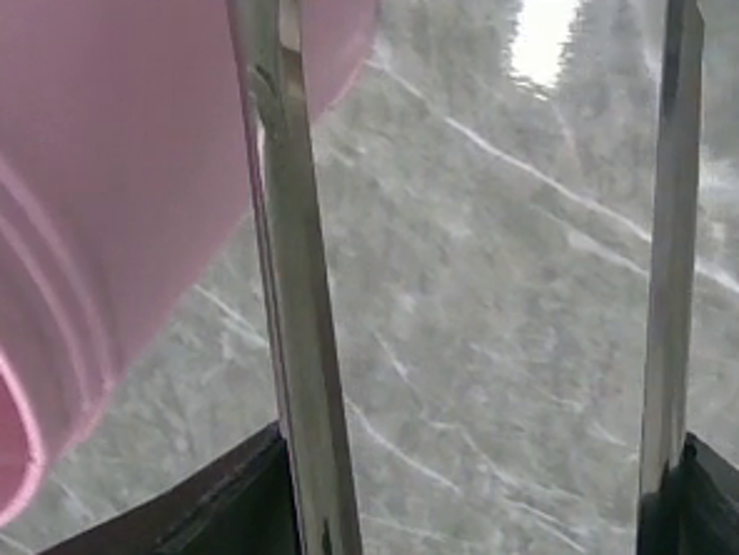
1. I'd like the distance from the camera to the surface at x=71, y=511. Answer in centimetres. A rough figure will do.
48 cm.
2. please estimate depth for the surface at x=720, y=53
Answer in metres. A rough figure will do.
0.24 m.
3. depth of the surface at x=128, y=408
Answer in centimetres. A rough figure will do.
41 cm.
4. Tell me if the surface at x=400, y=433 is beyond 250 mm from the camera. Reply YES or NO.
YES.
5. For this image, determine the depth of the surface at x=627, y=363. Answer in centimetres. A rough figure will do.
31 cm.
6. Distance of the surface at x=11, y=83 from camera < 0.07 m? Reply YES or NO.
NO.
